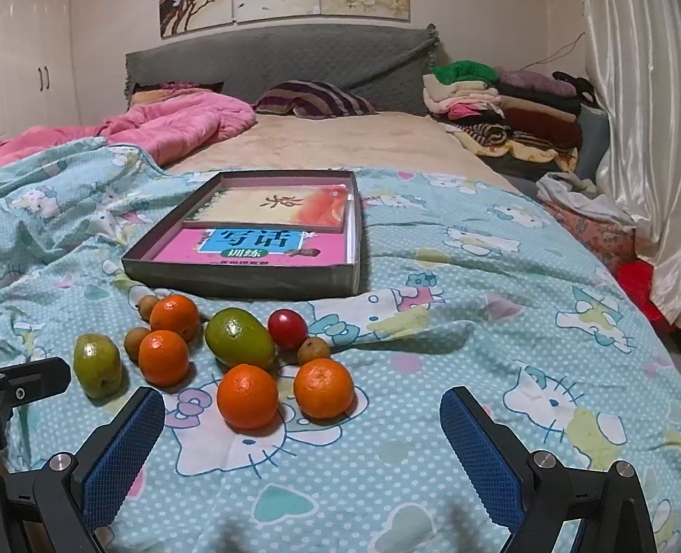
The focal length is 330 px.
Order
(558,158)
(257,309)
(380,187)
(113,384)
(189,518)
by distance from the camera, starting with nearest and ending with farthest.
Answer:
(189,518) → (113,384) → (257,309) → (380,187) → (558,158)

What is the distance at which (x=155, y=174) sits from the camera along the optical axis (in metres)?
0.60

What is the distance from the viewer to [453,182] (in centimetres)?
57.9

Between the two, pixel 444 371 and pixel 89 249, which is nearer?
pixel 444 371

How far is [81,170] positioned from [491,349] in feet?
2.28

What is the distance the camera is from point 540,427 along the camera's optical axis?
0.17 m

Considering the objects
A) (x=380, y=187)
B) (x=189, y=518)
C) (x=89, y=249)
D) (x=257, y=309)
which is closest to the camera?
(x=189, y=518)

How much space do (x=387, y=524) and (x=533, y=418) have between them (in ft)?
0.38

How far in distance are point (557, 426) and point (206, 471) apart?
0.719 feet

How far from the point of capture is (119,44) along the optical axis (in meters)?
1.72

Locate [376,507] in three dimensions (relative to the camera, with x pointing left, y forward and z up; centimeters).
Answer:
(-2.1, 13.6, -11.4)

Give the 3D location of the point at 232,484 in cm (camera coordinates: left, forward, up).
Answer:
(5.5, 14.3, -11.0)

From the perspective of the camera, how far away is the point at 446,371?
0.22m

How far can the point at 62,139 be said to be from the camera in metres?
0.77

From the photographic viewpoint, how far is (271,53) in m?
1.76

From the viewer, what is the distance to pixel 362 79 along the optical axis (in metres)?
1.82

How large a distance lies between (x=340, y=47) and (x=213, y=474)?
2241 mm

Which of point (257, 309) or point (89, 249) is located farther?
point (89, 249)

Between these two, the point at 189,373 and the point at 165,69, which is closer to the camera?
the point at 189,373

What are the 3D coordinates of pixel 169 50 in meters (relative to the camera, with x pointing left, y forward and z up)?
(1.153, 1.714, 1.656)

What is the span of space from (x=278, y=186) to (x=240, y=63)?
188.6 cm

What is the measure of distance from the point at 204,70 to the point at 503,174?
6.419ft

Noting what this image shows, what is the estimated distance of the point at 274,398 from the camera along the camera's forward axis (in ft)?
0.60
